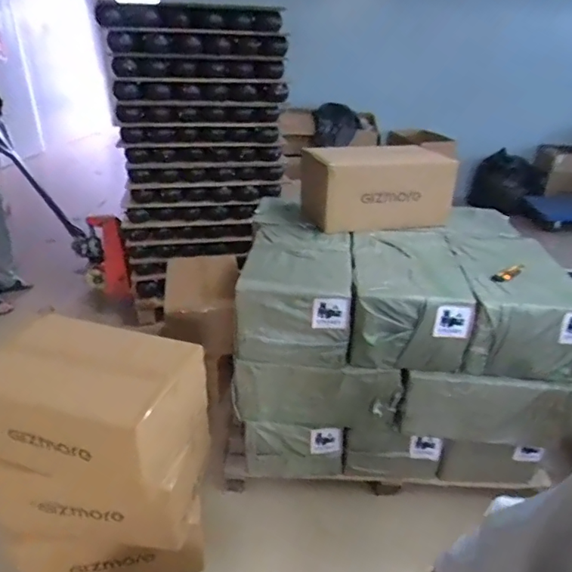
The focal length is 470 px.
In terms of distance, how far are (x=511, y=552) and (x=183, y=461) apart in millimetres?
1029

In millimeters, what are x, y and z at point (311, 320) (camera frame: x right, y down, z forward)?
(77, 101, 1407)

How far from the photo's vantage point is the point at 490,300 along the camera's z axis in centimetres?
137.7

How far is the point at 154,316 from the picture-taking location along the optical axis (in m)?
2.732

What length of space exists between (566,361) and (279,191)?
187.4 centimetres

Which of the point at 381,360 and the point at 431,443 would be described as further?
the point at 431,443

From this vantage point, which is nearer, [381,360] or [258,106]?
[381,360]

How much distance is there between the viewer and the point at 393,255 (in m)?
1.619

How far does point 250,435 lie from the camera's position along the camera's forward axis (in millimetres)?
1639

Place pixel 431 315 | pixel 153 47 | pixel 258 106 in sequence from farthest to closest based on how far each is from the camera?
1. pixel 258 106
2. pixel 153 47
3. pixel 431 315

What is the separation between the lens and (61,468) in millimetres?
1186

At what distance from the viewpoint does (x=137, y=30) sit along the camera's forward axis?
232.9cm

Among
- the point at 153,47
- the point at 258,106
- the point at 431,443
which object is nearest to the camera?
the point at 431,443

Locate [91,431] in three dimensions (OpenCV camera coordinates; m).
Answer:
(-0.457, 0.340, 1.120)

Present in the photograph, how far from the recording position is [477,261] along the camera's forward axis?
1.629 meters

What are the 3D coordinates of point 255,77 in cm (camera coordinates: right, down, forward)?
(-16.5, -111.6, 254.4)

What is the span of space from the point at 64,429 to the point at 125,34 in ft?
6.501

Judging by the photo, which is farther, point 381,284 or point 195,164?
point 195,164

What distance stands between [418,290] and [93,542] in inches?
46.47

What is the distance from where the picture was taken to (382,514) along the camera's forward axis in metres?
1.826

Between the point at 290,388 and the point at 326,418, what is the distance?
164 mm

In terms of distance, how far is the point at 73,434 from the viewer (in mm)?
1129

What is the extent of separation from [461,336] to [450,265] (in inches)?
12.18
